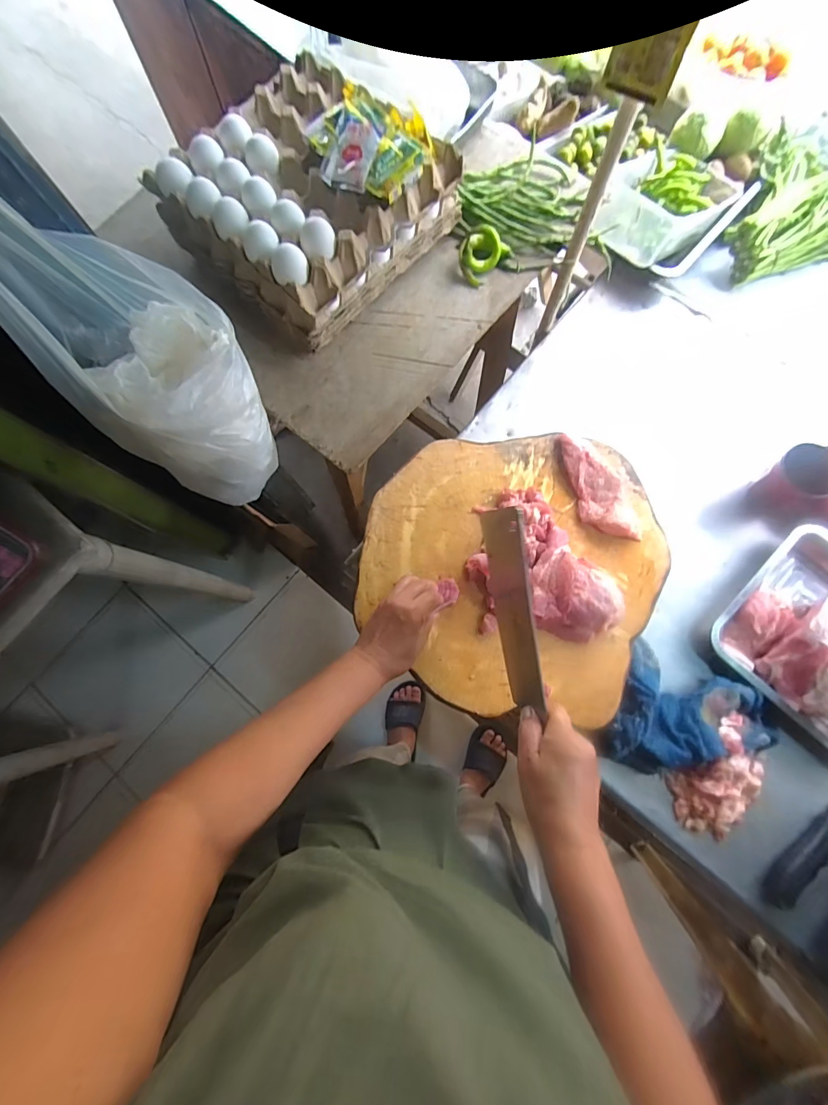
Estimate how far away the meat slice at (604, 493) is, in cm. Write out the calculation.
Opposite edges: (559, 435), (639, 540)
True size: about 18.3 cm
Size in the image = sqrt((639 - 559)^2 + (540 - 435)^2) = 132 px
Focal length: about 420 px
Depth = focal length * true size / size in the image = 420 * 18.3 / 132 = 58.2 cm
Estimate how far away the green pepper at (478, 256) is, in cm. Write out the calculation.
Opposite edges: (479, 226), (479, 287)
True size: about 8.6 cm
Size in the image = 287 - 226 = 61 px
Depth = focal length * true size / size in the image = 420 * 8.6 / 61 = 59.2 cm
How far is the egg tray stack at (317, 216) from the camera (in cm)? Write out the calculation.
Opposite edges: (262, 310), (446, 143)
True size: about 32.4 cm
Size in the image = sqrt((446 - 262)^2 + (310 - 143)^2) = 248 px
Depth = focal length * true size / size in the image = 420 * 32.4 / 248 = 54.9 cm
